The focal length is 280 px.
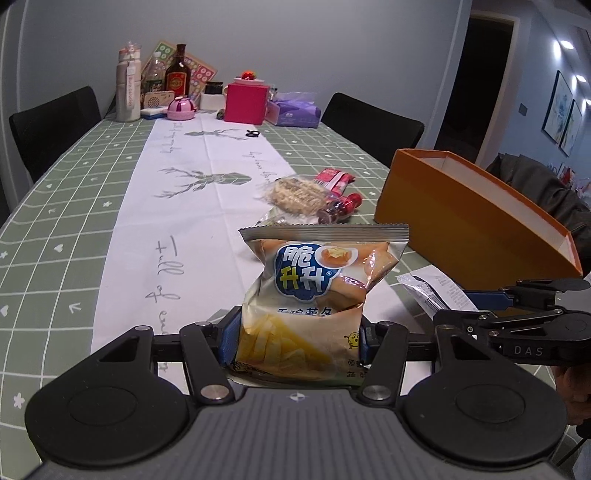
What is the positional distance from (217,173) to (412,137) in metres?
0.57

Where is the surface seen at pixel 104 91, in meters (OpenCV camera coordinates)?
(-0.722, -0.582, 0.716)

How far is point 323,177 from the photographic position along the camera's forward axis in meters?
0.48

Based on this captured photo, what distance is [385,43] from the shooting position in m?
0.97

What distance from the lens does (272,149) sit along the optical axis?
589mm

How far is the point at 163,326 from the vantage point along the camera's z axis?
201mm

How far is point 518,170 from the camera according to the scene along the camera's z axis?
0.63 m

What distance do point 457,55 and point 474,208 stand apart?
1495 millimetres

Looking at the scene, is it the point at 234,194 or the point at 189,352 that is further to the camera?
the point at 234,194

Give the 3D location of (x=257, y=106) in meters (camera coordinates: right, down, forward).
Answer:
(-0.119, -0.410, 0.727)

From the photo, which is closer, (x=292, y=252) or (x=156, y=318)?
(x=292, y=252)

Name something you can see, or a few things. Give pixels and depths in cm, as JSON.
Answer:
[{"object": "yellow chip bag", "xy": [314, 295], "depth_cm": 12.5}]

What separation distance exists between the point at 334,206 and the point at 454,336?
0.959 ft

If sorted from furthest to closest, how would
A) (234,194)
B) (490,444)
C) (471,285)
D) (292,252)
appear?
1. (234,194)
2. (471,285)
3. (292,252)
4. (490,444)

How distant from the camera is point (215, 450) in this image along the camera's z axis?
0.04 m

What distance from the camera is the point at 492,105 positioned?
5.679ft

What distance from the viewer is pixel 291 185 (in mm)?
396

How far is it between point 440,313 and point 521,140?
284.0 cm
